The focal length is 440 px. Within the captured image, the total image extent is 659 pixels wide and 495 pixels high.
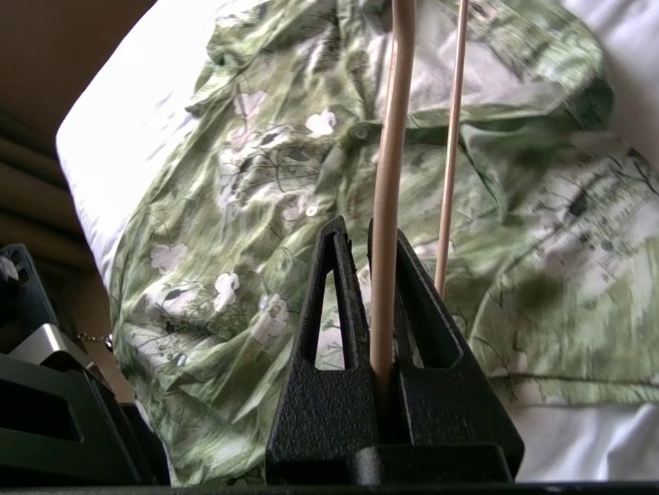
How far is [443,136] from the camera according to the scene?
40.1 centimetres

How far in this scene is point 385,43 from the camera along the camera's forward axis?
0.488 metres

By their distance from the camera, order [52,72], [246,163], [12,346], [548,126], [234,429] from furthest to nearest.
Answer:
[52,72], [12,346], [246,163], [234,429], [548,126]

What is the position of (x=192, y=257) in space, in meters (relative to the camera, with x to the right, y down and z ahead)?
(-0.161, 0.012, 0.517)

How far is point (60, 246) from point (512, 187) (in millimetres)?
1605

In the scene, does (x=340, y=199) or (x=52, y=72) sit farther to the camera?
(x=52, y=72)

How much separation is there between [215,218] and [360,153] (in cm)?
19.3

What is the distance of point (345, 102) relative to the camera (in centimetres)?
49.0

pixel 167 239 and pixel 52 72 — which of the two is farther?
pixel 52 72

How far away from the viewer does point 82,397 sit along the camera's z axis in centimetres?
51.3

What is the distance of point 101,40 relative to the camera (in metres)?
1.384

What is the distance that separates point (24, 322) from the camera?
0.621m

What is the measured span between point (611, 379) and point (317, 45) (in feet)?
1.521

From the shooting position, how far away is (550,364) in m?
0.310

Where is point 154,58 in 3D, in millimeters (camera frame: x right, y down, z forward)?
(-273, -293, 682)

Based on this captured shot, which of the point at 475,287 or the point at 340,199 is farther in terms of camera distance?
the point at 340,199

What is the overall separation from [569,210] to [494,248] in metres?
0.061

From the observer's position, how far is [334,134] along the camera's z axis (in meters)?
0.474

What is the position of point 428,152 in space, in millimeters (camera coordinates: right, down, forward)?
(92, -89, 414)

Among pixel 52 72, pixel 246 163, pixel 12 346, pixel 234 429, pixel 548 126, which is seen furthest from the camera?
pixel 52 72

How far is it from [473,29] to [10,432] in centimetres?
56.5

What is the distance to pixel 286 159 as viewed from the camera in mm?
485

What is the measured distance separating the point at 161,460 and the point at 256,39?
548mm
